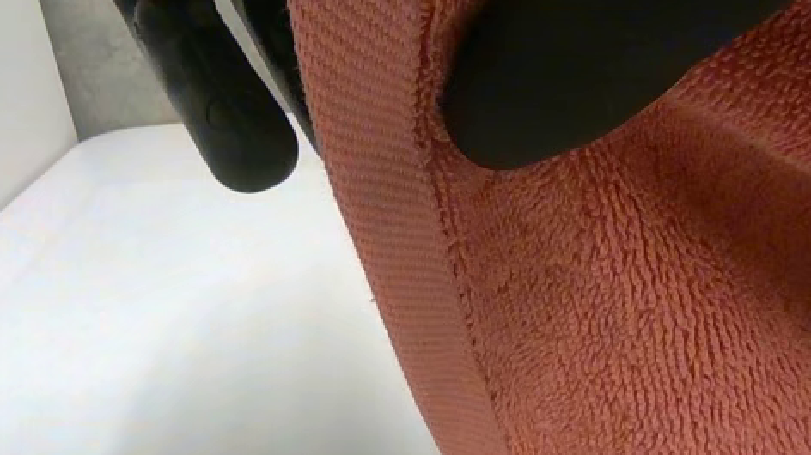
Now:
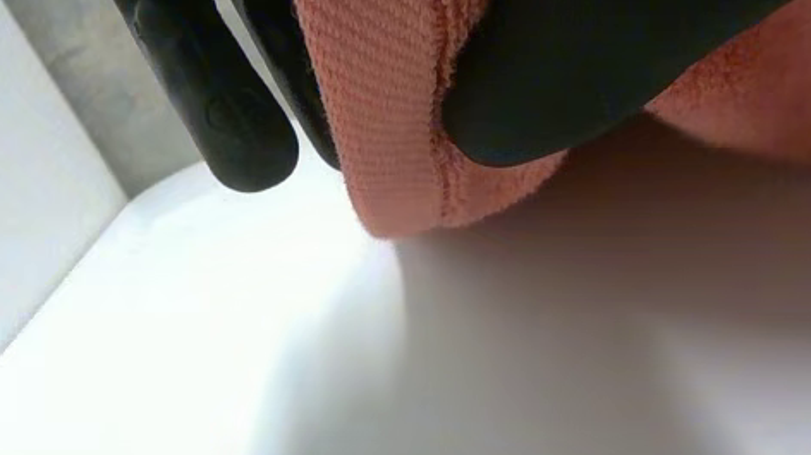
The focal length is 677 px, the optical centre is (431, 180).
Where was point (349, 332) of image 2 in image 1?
[245, 394]
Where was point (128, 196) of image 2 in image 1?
[78, 137]
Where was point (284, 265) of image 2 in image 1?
[207, 294]
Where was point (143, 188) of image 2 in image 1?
[96, 132]
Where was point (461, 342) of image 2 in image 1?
[329, 445]
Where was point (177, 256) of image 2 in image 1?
[113, 237]
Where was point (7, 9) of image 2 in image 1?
out of view
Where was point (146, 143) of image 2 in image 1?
[112, 92]
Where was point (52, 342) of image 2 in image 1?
out of view
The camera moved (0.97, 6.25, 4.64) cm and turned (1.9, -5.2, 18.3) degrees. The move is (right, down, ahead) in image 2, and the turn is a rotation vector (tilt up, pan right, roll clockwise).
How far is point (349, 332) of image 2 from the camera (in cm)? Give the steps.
In image 1: (245, 394)
Lens distortion: small
Corrected for the turn = (245, 394) rotated by (-1.9, 5.2, -18.3) degrees = (386, 453)
Shift in y = 453 - 332 = 121 px
Pixels from centre = 453 - 180 = 273 px
Depth = (focal length · move down - pixels from centre · move ahead) / shift = (677 · 6.25 - 273 · 4.64) / 121 = (4231.25 - 1266.72) / 121 = 2964.53 / 121 = 24.5 cm
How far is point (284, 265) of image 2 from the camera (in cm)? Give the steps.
In image 1: (207, 294)
Lens distortion: small
Corrected for the turn = (207, 294) rotated by (-1.9, 5.2, -18.3) degrees = (320, 368)
Shift in y = 368 - 265 = 103 px
Pixels from centre = 368 - 180 = 188 px
Depth = (focal length · move down - pixels from centre · move ahead) / shift = (677 · 6.25 - 188 · 4.64) / 103 = (4231.25 - 872.32) / 103 = 3358.93 / 103 = 32.6 cm
